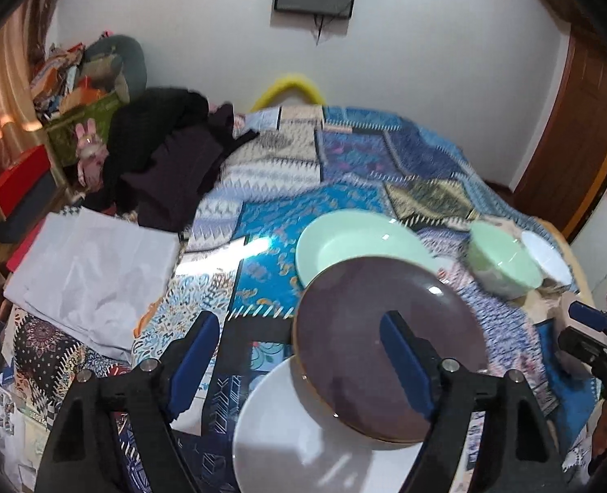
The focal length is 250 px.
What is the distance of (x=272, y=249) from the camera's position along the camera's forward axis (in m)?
0.297

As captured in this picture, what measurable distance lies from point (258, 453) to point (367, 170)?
50.7 cm

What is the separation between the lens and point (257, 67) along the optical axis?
108.7cm

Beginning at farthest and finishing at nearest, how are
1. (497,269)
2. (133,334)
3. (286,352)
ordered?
(133,334)
(497,269)
(286,352)

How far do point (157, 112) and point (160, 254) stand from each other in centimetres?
33.1

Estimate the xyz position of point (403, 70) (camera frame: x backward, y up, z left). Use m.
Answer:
(-1.113, 1.033, -0.590)

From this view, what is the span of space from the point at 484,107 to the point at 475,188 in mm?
1419

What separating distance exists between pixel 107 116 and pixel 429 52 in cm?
178.6

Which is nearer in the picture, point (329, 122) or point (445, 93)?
point (329, 122)

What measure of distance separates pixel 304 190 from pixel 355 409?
1.214ft

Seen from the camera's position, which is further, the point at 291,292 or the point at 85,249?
the point at 85,249

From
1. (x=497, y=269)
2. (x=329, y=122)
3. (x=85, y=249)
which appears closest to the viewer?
(x=497, y=269)

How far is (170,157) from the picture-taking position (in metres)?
0.429

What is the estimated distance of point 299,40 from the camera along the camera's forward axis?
0.990 meters

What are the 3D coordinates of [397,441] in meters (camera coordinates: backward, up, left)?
(-0.120, -0.129, -0.063)

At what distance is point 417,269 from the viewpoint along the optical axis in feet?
0.821

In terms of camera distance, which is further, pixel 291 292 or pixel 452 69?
pixel 452 69

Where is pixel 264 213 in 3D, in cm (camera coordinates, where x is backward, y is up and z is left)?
(-40.4, 5.4, 6.3)

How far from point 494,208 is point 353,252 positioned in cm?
44.2

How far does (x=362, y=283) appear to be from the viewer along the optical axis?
23.6cm

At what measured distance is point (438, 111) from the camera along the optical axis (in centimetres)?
130.1

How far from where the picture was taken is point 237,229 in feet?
1.251

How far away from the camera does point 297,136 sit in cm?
61.8
